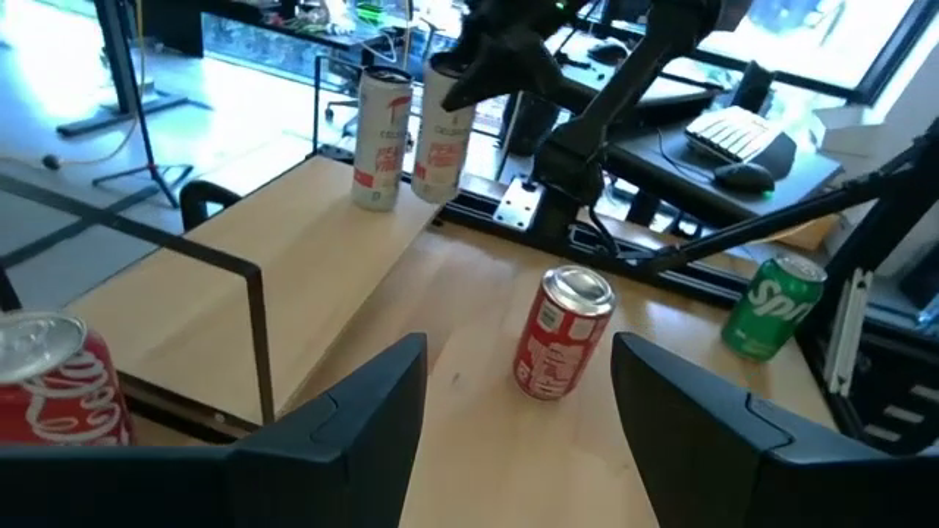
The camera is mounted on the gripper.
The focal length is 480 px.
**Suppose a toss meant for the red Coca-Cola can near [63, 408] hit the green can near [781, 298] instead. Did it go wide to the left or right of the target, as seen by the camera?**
right

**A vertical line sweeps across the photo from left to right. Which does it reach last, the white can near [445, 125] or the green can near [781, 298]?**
the green can

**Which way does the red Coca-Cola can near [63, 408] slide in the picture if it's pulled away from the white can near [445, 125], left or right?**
left

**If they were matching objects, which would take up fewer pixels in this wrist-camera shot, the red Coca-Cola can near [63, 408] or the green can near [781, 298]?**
the green can

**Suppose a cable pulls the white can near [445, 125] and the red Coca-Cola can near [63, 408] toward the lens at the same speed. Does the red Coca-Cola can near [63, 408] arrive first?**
yes

